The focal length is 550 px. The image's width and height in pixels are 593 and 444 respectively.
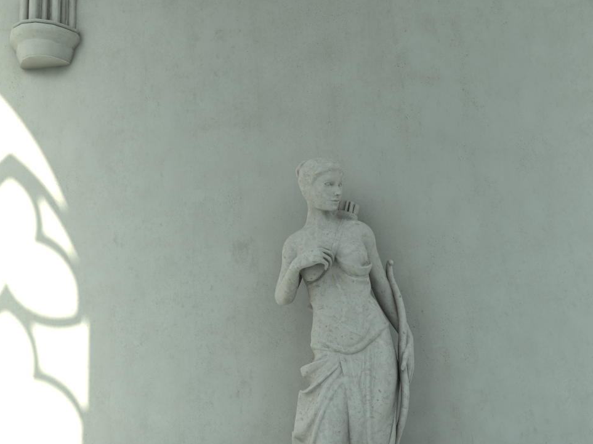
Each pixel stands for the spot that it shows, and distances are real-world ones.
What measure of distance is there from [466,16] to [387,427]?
3024 mm

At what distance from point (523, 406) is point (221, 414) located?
206cm

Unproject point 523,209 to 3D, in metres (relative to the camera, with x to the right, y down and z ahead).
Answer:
(1.60, -0.09, 3.87)

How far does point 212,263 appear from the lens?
158 inches

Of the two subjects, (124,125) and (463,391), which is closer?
(463,391)

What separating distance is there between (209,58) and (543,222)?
2775mm

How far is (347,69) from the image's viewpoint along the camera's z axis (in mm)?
4171

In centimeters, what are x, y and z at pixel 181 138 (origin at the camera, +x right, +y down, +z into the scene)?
(-89, -64, 420)

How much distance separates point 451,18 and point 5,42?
3.59m

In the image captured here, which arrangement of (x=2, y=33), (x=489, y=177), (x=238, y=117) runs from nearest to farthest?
(x=489, y=177) < (x=238, y=117) < (x=2, y=33)

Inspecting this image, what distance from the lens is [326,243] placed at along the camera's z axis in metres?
3.44

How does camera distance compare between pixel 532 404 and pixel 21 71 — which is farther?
pixel 21 71

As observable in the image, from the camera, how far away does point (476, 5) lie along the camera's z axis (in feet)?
13.7

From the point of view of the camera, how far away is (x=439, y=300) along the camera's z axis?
382cm

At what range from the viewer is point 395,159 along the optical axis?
4018 mm

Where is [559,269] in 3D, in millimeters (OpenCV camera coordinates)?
(1813, 325, 3778)

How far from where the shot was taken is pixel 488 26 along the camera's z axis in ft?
13.5

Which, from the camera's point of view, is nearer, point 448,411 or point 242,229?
point 448,411

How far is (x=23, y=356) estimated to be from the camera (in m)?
4.02

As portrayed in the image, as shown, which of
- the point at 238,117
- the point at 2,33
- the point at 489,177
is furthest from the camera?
the point at 2,33

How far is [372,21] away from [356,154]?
1.07 metres

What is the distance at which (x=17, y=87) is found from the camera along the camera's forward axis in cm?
440

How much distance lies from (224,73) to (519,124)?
88.3 inches
